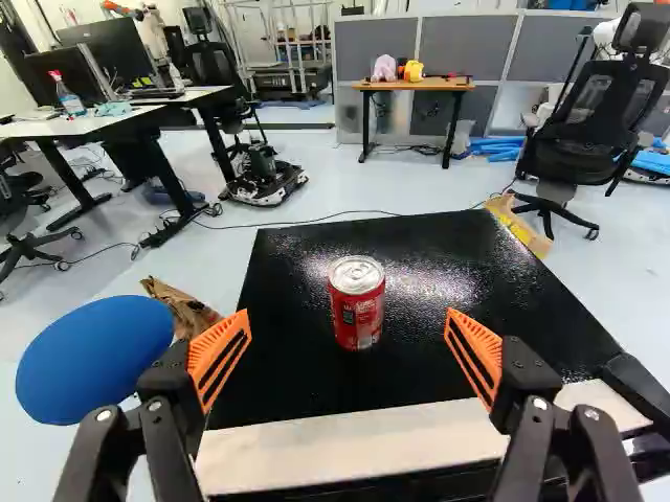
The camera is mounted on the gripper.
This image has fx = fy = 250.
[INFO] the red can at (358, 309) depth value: 9.6 in
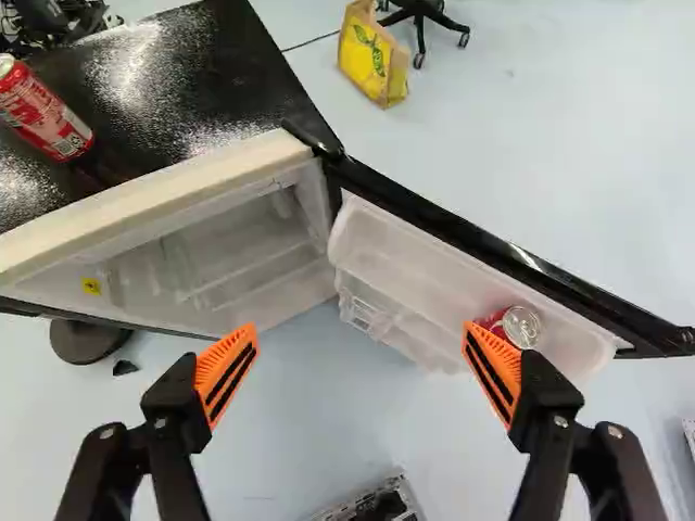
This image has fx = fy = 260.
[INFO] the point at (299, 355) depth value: 39.8 in
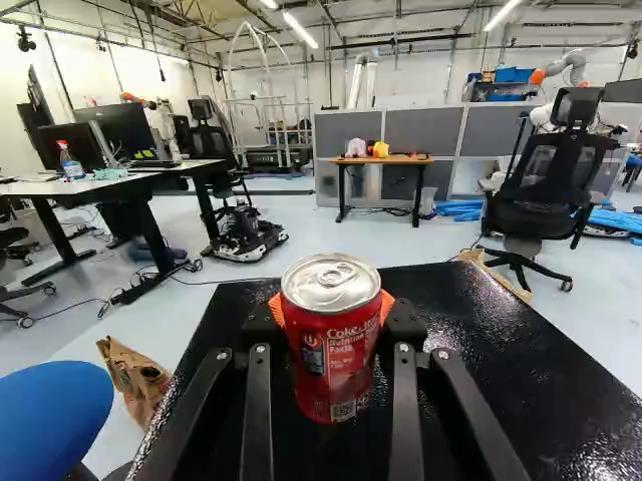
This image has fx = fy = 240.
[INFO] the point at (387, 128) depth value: 105.1 in
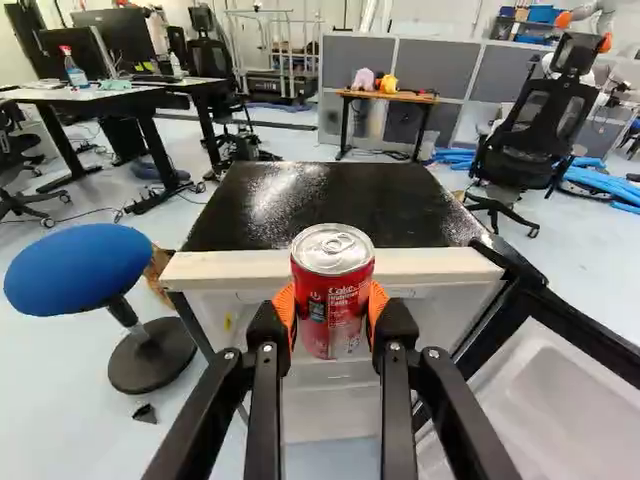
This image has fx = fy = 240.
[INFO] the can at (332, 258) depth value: 6.0 in
